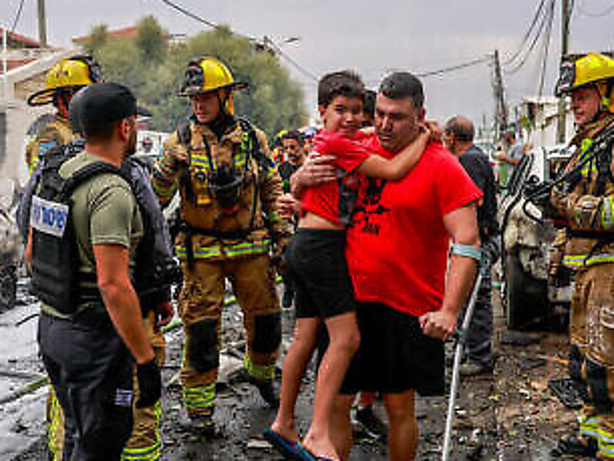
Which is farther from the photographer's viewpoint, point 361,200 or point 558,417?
point 558,417

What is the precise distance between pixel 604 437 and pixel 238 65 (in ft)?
156

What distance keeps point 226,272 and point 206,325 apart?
0.37m

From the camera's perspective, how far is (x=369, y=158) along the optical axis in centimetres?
349

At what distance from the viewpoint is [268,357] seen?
5.30 meters

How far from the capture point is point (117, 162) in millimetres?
3127

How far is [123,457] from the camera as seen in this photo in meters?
4.05

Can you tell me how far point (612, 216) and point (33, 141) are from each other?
11.0 ft

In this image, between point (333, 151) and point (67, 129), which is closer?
point (333, 151)

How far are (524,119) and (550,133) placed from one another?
731 centimetres

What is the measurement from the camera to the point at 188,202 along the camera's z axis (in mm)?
4880

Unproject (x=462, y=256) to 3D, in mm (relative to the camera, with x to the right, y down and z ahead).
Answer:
(638, 110, 3289)

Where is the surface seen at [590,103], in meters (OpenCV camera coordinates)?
(1.59, -0.71, 4.54)

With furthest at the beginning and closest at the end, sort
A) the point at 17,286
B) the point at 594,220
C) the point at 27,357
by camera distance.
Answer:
1. the point at 17,286
2. the point at 27,357
3. the point at 594,220

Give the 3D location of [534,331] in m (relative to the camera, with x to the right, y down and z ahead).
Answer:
(2.18, 0.97, 7.65)

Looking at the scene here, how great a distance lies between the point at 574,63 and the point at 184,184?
2.38 m

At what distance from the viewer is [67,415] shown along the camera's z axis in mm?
3215

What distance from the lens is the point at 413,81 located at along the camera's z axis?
3510 millimetres

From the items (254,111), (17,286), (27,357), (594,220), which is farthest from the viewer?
(254,111)

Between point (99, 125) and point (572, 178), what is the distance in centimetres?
275

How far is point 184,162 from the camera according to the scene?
4755 mm

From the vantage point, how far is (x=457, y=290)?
10.8ft

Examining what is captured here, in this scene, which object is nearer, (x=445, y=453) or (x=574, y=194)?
(x=445, y=453)
